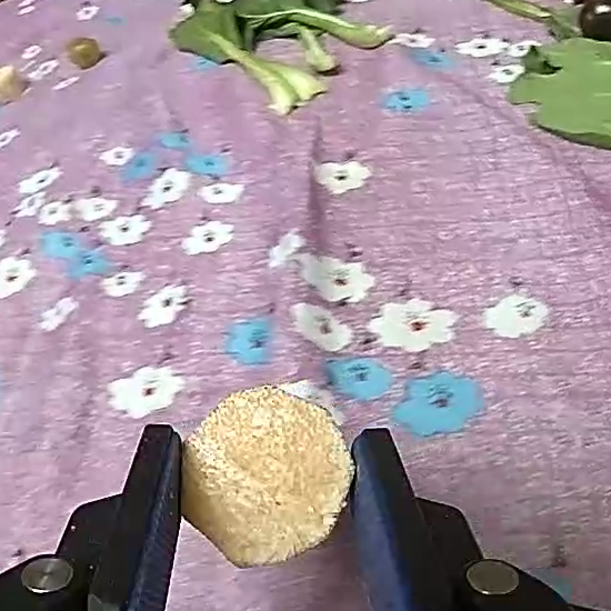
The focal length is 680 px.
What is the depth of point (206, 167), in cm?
32.7
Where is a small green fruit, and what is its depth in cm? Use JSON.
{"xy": [83, 50], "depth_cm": 48.7}
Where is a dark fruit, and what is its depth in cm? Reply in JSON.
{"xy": [603, 13], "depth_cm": 29.9}
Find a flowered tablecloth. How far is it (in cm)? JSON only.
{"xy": [492, 258], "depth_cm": 23.2}
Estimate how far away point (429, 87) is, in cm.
31.7
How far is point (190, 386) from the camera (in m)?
0.229
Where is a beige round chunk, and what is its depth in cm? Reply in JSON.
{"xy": [267, 477], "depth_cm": 10.9}
